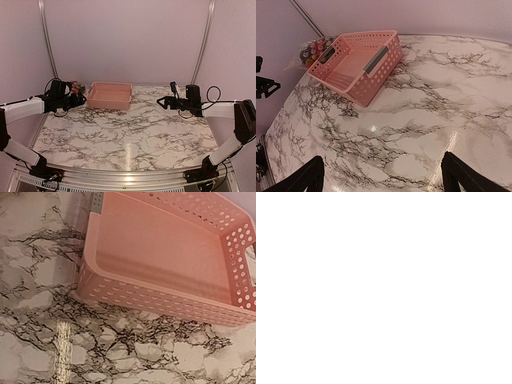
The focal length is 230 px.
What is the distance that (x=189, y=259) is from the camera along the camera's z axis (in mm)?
365

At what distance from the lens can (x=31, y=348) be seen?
0.707ft

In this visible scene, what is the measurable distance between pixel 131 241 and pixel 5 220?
17.6 cm

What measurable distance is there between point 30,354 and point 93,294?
9.2cm

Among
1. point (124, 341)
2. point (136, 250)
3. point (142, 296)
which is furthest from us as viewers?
point (136, 250)

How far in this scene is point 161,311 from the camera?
28.7 cm

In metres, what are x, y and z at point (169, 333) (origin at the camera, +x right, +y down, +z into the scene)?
(0.056, 0.061, 0.298)

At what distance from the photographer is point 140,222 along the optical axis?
1.136ft

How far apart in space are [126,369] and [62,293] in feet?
0.374

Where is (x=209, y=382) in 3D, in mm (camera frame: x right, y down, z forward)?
(120, 137, 299)

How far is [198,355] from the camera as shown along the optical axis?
30.7cm

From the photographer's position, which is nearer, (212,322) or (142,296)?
(142,296)

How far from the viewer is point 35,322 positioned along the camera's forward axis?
22.7 cm

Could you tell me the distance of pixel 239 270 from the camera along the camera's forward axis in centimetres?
37.4

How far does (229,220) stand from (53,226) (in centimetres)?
31.7

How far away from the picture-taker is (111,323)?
267mm

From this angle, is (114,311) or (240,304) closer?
(114,311)

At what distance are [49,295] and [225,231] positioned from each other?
1.160ft

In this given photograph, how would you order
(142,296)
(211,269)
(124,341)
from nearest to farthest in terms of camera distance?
(142,296), (124,341), (211,269)

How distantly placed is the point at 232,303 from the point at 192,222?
0.166m

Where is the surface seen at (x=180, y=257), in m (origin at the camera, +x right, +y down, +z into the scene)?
(0.083, -0.048, 0.357)

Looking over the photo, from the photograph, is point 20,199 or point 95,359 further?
point 20,199

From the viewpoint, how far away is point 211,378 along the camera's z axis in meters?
0.303
